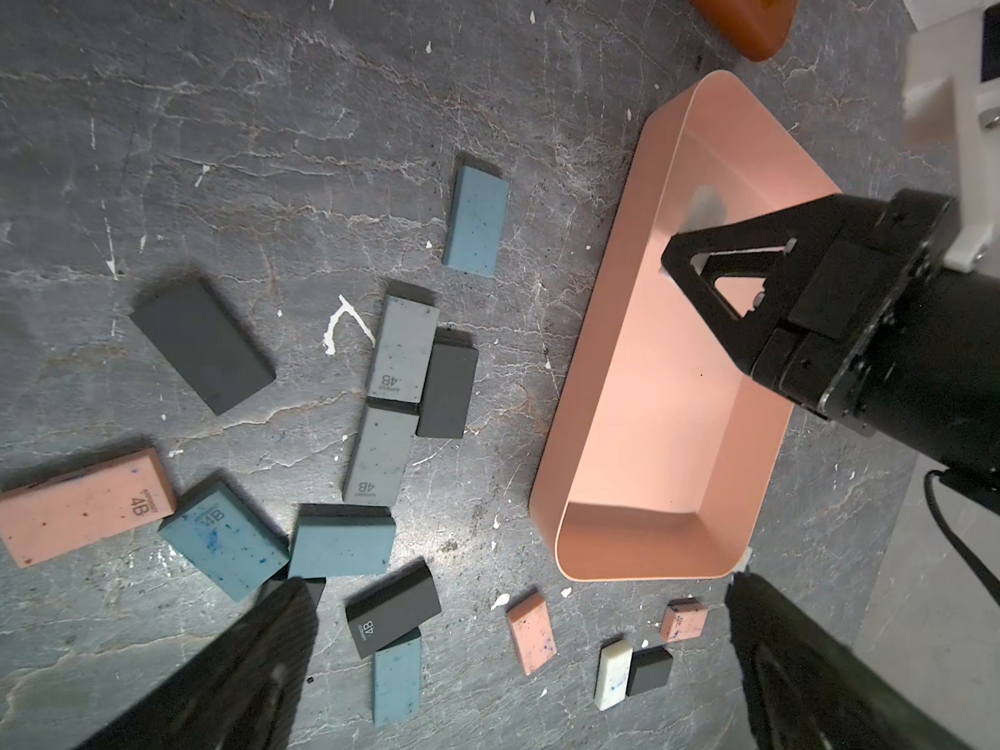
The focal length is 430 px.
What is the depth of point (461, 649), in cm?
25.5
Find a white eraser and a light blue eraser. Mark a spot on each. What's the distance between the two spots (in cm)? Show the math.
White eraser: at (615, 653), depth ≈ 31.5 cm
Light blue eraser: at (214, 529), depth ≈ 17.1 cm
Offset in the image plane ≈ 23.8 cm
Depth offset = 31.5 - 17.1 = 14.4 cm
Total distance = sqrt(offset in the image plane^2 + depth offset^2) = sqrt(23.8^2 + 14.4^2) = 27.8 cm
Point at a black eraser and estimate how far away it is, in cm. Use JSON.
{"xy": [184, 321], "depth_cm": 15.5}
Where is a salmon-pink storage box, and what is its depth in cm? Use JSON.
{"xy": [666, 432], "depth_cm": 30.5}
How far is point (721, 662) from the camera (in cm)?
41.1
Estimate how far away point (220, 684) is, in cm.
6.8
